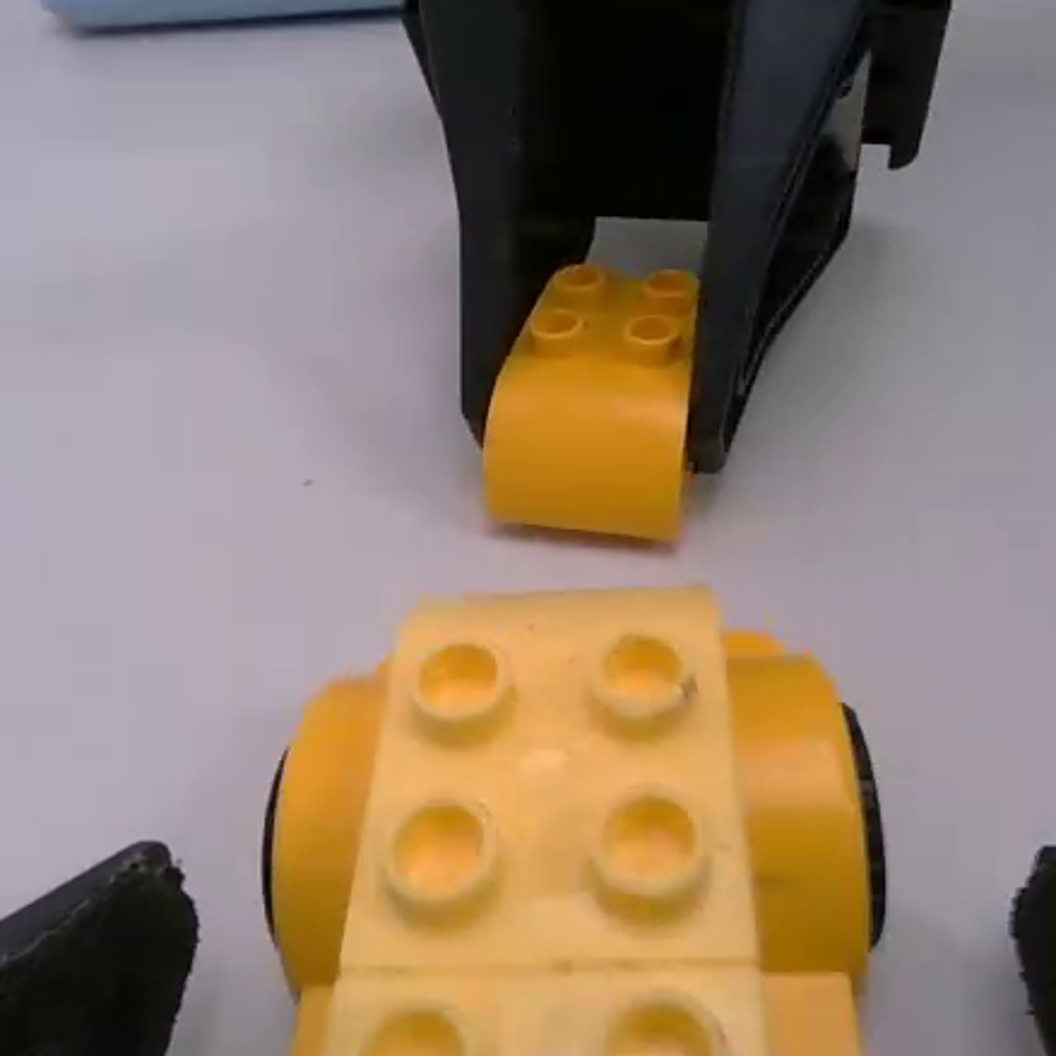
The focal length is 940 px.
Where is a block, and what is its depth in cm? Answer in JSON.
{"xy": [592, 453], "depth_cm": 14.8}
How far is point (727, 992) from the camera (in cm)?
6.8
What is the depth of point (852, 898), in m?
0.083
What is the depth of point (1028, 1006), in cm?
10.2
